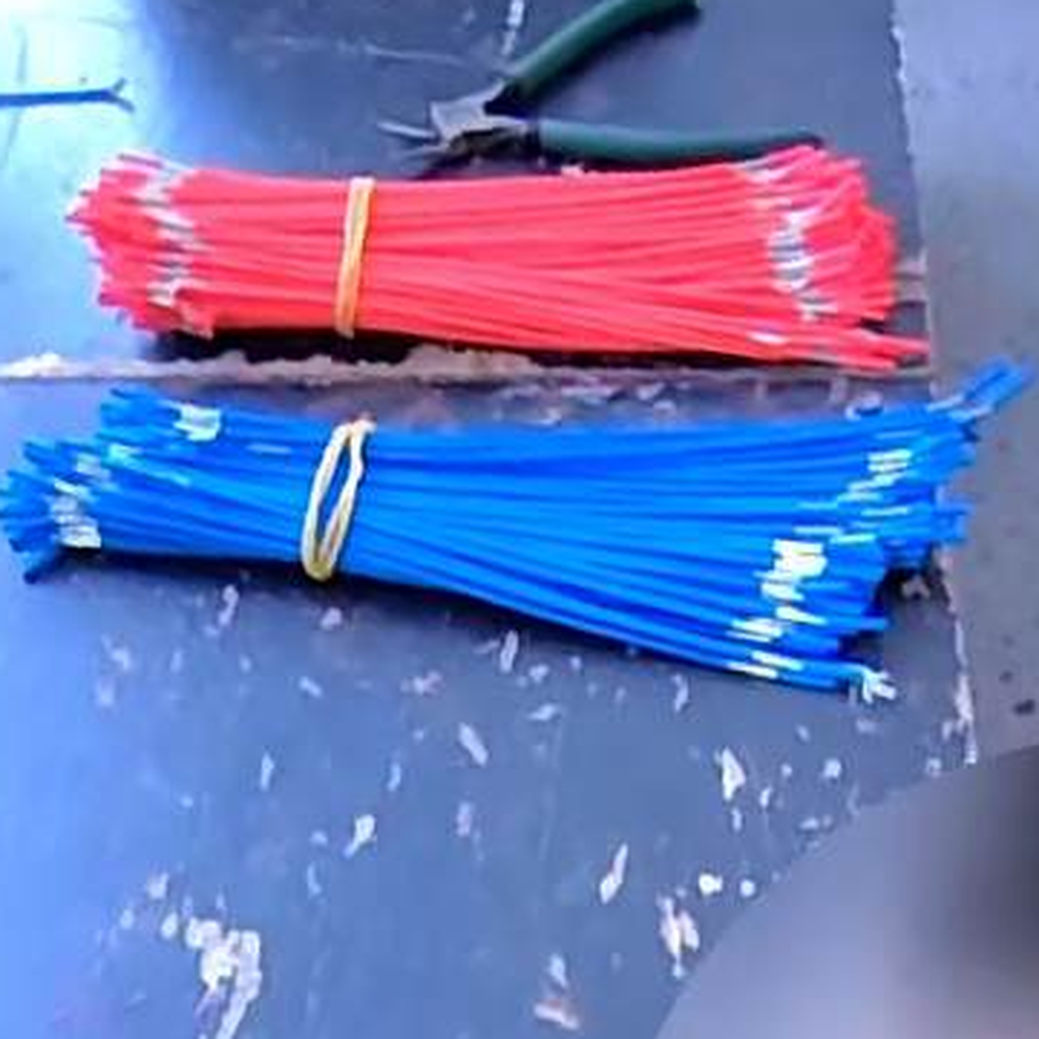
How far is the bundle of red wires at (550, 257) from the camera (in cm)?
53.2
